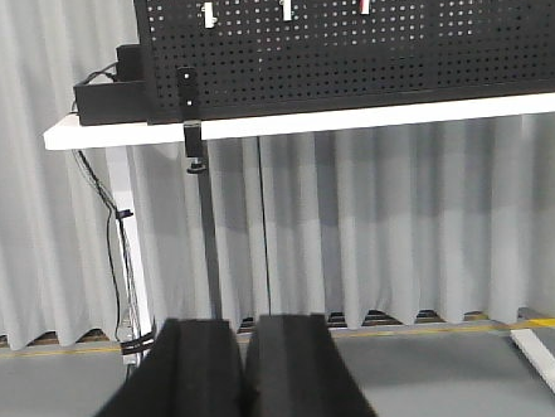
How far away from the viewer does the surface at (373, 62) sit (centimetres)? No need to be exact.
Approx. 106 centimetres

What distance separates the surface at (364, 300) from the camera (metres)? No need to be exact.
Approx. 1.97 metres

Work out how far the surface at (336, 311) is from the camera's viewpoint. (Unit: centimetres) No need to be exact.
Approx. 199 centimetres

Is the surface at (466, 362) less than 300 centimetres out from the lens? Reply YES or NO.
YES

